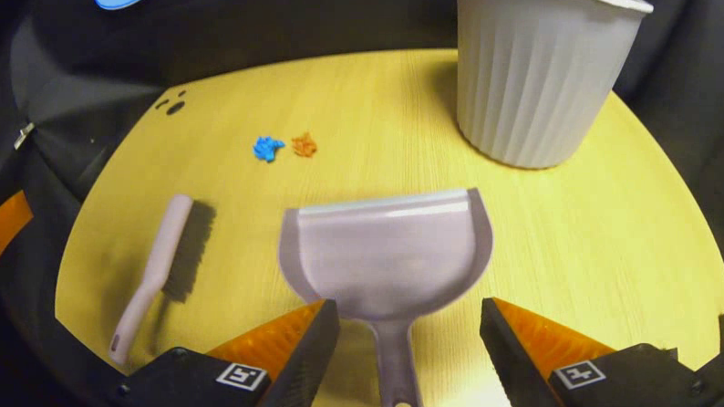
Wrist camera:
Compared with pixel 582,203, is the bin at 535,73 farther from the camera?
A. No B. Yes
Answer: A. No
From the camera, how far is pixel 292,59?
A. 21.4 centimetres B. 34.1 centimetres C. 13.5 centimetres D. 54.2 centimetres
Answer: D. 54.2 centimetres
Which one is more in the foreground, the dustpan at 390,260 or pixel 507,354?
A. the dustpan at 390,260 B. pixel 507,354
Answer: B. pixel 507,354
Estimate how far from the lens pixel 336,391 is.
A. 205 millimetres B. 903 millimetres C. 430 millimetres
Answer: A. 205 millimetres
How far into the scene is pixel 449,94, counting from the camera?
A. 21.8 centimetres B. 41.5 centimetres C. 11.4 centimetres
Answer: B. 41.5 centimetres
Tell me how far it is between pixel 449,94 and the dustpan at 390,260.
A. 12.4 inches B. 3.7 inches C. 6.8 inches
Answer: A. 12.4 inches
